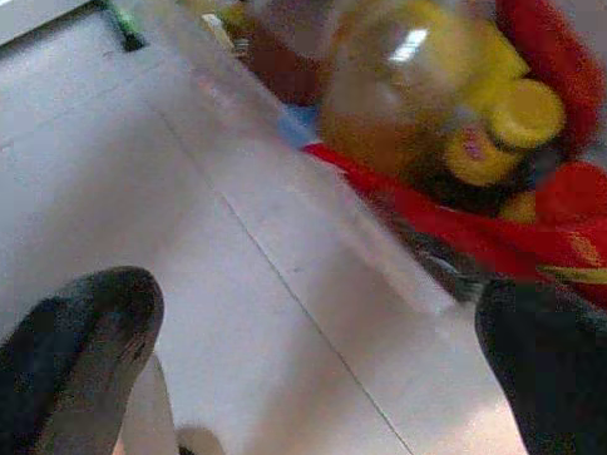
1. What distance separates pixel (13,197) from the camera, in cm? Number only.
54.9
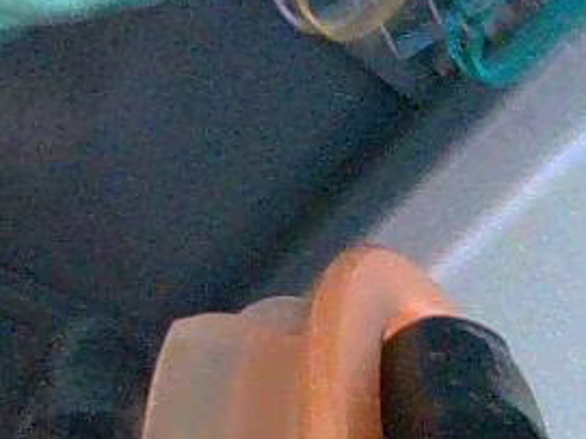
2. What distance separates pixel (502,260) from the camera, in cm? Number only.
73.5
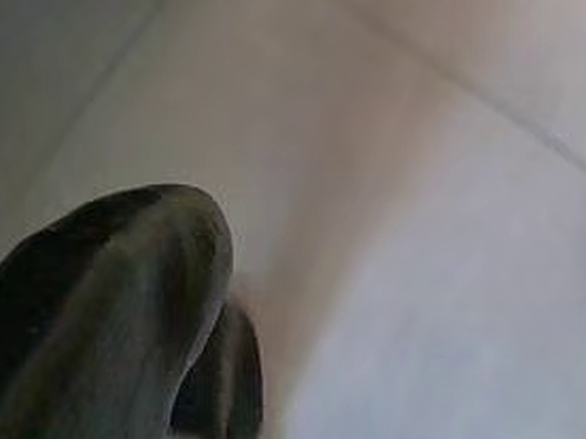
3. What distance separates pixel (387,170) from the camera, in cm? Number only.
61.6
